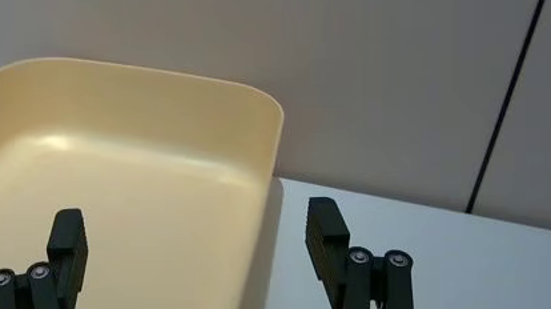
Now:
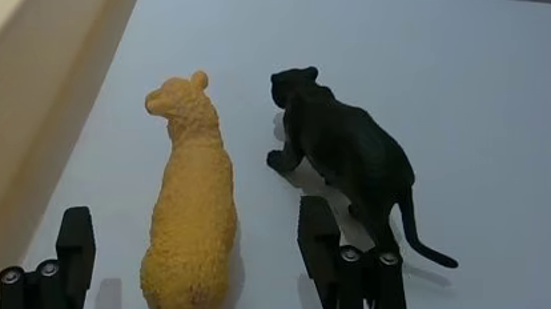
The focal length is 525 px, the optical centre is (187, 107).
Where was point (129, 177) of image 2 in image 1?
out of view
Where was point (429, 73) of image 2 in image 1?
out of view
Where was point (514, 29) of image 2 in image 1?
out of view
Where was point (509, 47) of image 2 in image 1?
out of view
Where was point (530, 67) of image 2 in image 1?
out of view
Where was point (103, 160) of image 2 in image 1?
out of view
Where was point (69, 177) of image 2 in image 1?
out of view
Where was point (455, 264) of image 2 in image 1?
out of view
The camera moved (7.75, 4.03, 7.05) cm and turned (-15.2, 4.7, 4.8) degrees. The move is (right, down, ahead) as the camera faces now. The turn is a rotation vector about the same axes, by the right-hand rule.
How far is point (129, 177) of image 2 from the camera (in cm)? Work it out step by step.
In image 1: out of view, so can't triangulate
Estimated depth ≈ 24.8 cm
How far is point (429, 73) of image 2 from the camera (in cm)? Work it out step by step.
In image 1: out of view, so can't triangulate
Estimated depth ≈ 31.8 cm
